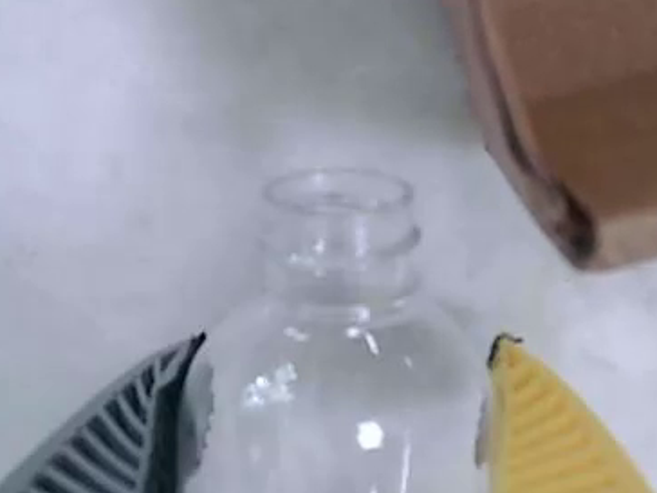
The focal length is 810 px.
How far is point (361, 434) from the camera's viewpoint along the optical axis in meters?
0.121

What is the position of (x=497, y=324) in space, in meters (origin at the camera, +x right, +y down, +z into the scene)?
(0.026, 0.012, 0.128)

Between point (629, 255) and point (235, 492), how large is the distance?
0.260 feet

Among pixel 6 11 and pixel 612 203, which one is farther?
pixel 6 11

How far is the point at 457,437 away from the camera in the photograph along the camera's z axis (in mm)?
125

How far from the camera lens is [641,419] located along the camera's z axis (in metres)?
0.130

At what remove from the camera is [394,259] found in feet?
0.426

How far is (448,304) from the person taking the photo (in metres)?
0.127

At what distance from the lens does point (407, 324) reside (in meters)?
0.128

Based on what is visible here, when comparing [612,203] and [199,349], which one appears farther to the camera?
[199,349]

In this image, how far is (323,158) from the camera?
12.2 centimetres

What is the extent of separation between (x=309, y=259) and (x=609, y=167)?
0.060 meters

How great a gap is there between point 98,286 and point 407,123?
55 mm

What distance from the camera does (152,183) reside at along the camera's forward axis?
12.5cm

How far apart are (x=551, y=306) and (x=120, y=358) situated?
69 millimetres

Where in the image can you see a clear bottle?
(338, 239)

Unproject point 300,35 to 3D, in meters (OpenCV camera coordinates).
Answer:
(-0.004, -0.031, 0.118)
